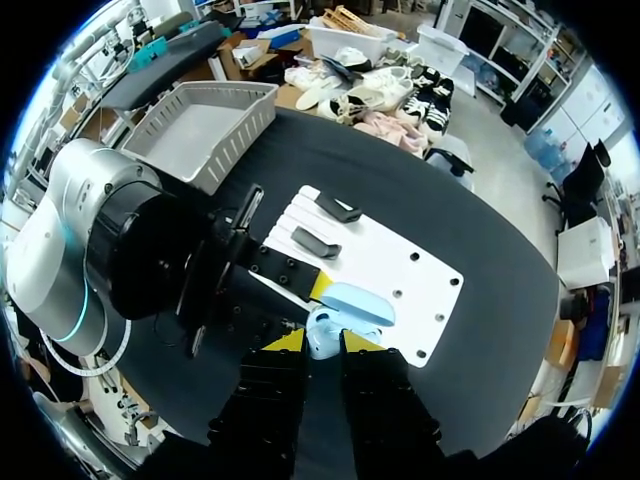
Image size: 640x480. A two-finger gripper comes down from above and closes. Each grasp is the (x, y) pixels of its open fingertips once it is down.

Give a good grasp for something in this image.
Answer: [[329, 224], [343, 201]]

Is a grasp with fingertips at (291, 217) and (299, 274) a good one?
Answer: No

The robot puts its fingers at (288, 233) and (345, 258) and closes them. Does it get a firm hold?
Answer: Yes

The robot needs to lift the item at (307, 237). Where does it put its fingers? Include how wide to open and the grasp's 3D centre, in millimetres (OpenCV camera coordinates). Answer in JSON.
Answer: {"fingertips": [[307, 260], [323, 234]], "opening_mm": 43, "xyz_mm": [-12, -5, 288]}

